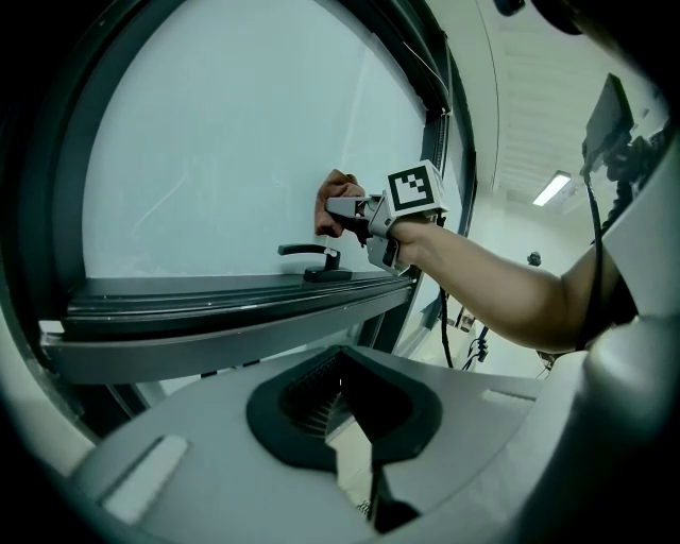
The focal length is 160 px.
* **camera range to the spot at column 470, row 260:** 7 inches
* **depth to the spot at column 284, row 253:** 9 inches
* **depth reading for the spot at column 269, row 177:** 9 inches
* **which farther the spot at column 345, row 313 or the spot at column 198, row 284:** The spot at column 345, row 313
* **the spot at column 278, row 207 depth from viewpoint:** 10 inches
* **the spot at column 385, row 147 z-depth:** 15 inches
